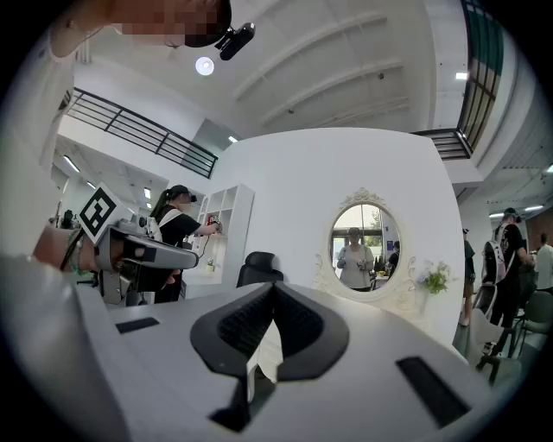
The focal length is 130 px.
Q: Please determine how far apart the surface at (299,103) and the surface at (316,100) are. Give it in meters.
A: 0.58 m
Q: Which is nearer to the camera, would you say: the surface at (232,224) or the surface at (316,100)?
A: the surface at (232,224)
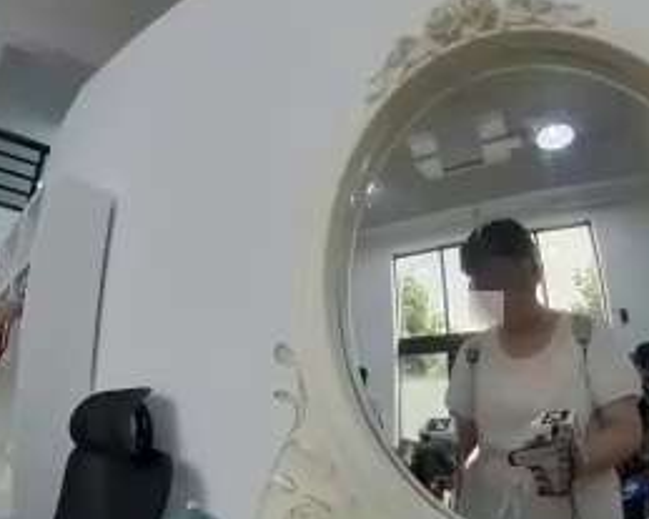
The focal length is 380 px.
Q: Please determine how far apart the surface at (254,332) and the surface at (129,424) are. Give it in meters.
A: 0.32 m
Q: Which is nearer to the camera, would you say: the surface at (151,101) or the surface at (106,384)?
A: the surface at (106,384)
